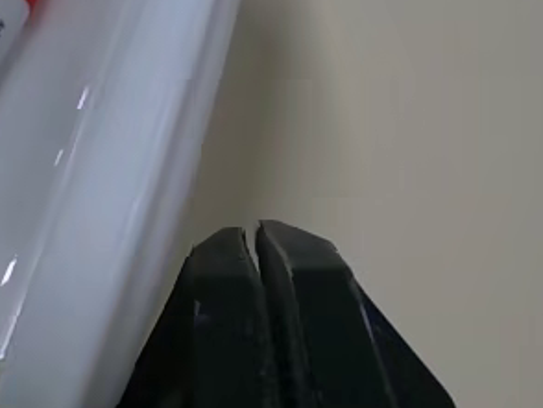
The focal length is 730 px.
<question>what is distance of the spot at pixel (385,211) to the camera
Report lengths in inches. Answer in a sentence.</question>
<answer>The depth of the spot at pixel (385,211) is 7.7 in.</answer>
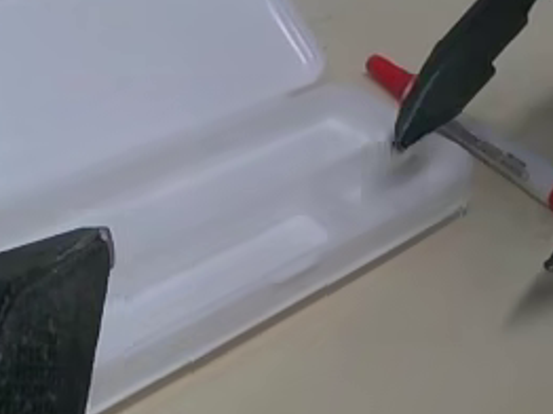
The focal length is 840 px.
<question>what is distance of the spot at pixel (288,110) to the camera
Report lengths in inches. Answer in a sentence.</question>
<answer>The depth of the spot at pixel (288,110) is 13.9 in.</answer>
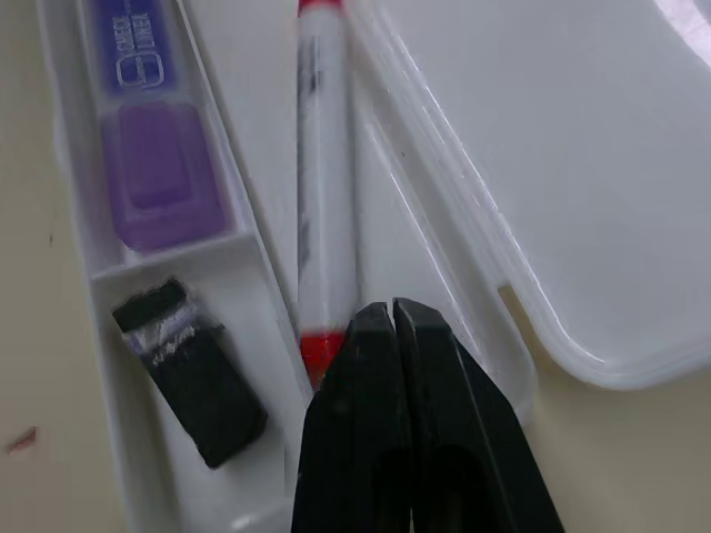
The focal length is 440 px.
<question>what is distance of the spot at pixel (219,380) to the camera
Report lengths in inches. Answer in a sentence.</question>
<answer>The depth of the spot at pixel (219,380) is 3.9 in.</answer>
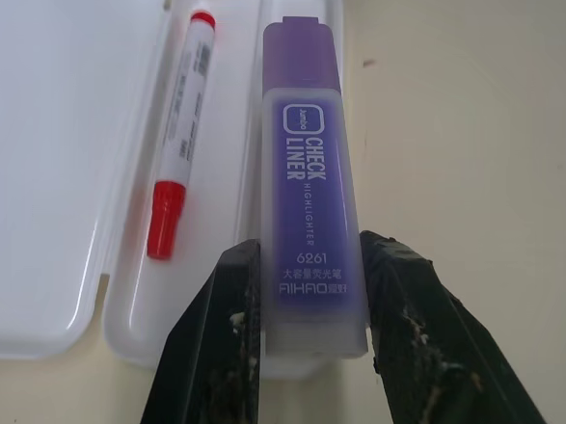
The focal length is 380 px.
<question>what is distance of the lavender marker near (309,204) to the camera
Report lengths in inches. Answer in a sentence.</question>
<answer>The depth of the lavender marker near (309,204) is 3.6 in.</answer>
